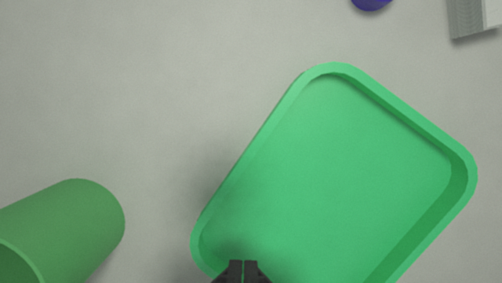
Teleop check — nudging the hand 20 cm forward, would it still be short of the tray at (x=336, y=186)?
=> No.
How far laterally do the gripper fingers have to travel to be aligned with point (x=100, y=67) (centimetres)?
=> Best guess: 12.8 cm left.
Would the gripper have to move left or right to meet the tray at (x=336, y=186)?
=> Right, I think.
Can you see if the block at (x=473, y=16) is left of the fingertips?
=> No.
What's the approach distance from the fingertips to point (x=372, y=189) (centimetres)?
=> Around 8.6 cm forward.
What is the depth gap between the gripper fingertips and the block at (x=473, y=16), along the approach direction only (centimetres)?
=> Around 5.5 cm to go.
